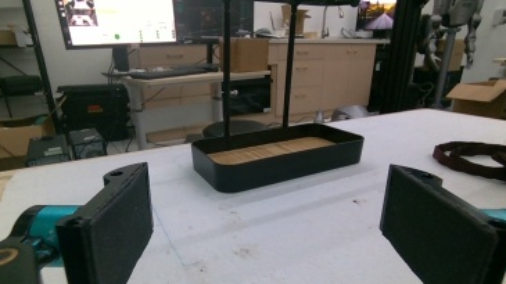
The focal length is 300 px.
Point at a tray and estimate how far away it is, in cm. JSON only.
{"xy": [276, 157], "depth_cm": 30.8}
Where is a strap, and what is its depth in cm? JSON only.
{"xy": [476, 151], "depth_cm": 38.4}
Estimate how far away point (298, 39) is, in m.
2.87
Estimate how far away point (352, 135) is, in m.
0.39
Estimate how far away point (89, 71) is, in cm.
266.1
